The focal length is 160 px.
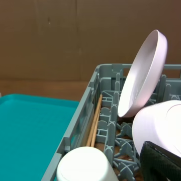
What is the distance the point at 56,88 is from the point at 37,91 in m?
0.067

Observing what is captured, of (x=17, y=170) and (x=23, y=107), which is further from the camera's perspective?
(x=23, y=107)

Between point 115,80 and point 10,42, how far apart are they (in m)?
0.436

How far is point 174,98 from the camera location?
456 mm

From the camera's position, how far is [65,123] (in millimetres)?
400

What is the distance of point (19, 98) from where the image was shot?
504 mm

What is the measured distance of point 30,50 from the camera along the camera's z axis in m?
0.613

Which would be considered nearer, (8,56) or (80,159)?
(80,159)

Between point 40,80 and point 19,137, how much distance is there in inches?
13.69

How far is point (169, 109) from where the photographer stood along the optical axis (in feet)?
0.809

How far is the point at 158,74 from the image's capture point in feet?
0.853

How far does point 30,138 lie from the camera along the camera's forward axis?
35.1cm

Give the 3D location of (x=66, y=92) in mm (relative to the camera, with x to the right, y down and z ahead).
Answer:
(-85, 8, 558)

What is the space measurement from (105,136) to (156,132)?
14.1 cm

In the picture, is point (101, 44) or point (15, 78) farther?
point (15, 78)

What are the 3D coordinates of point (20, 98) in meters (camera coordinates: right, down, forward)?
(-0.227, 0.026, 0.504)

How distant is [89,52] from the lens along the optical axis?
1.937 ft
